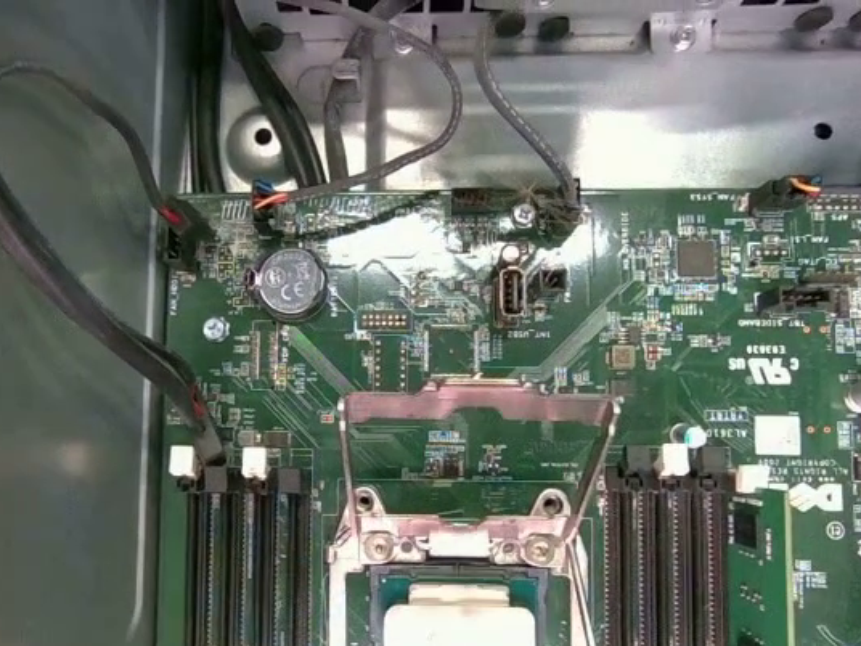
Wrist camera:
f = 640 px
Operator: Looking at the picture, what's the actual width of the coin battery? A rough figure will do.
Robot: 0.02m.
Operator: How far away does the coin battery sit from the point where this was shot? A rough figure will do.
Robot: 0.19m.
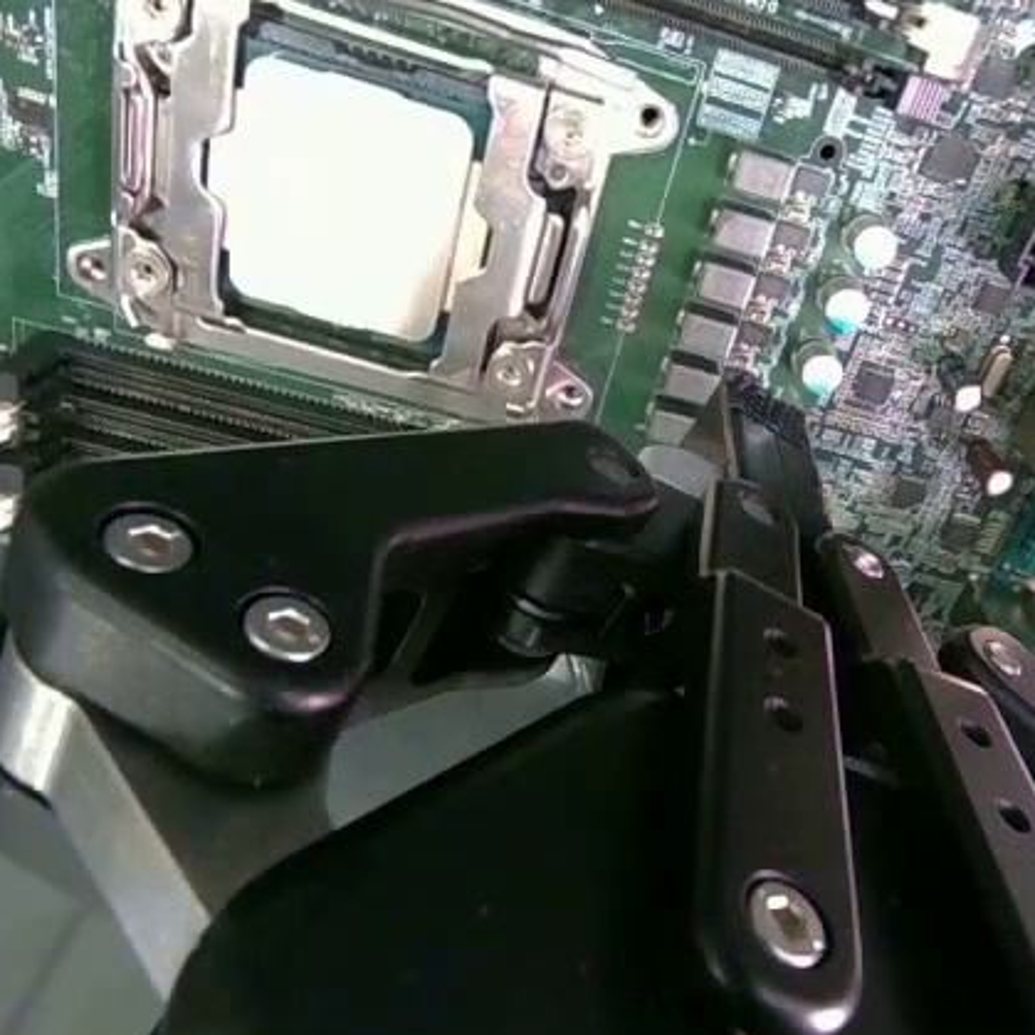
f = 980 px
Operator: Looking at the picture, what's the actual width of the cpu? A rough figure will do.
Robot: 0.04m.
Operator: How far away does the cpu sit from the point where this was shot? A rough figure will do.
Robot: 0.17m.
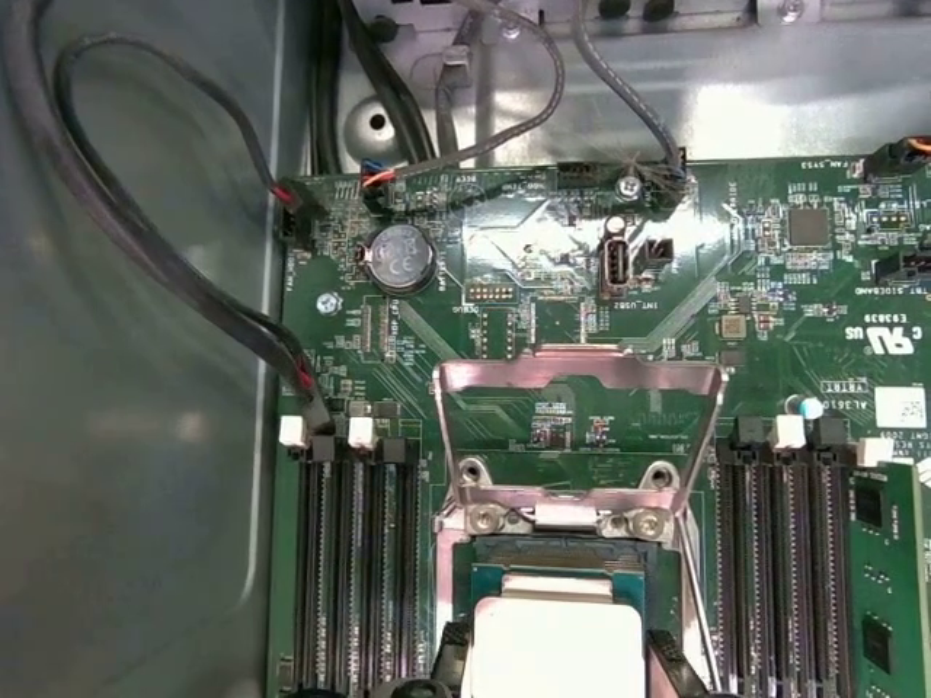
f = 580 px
Operator: How far away does the coin battery sit from the point where this was shot? A rough figure will do.
Robot: 0.17m.
